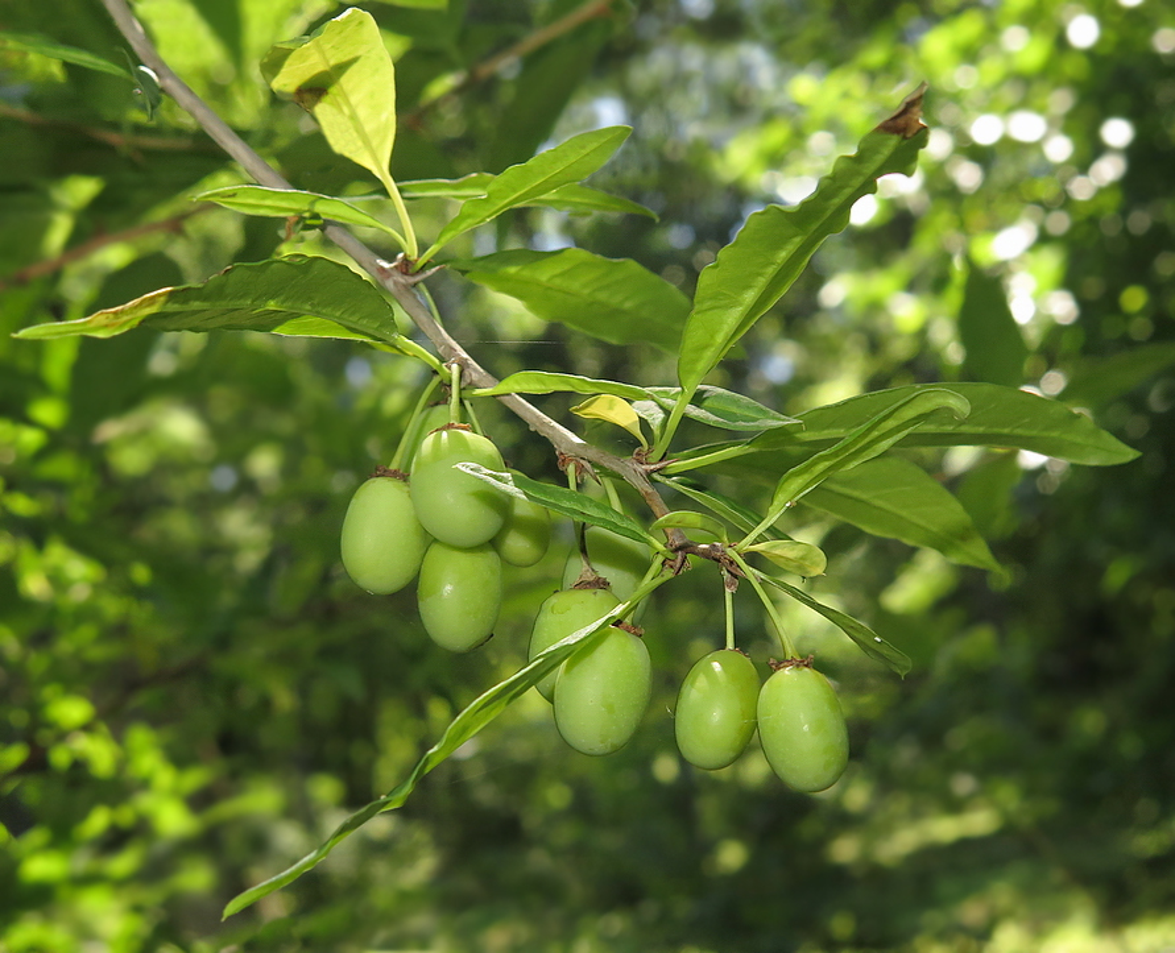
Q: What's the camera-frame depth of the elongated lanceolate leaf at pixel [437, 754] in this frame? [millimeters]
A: 190 mm.
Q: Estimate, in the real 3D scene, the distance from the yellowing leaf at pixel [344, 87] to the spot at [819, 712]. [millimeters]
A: 121 mm.
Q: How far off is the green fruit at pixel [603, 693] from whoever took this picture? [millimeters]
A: 212 mm.
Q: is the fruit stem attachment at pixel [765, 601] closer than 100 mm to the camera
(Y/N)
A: N.
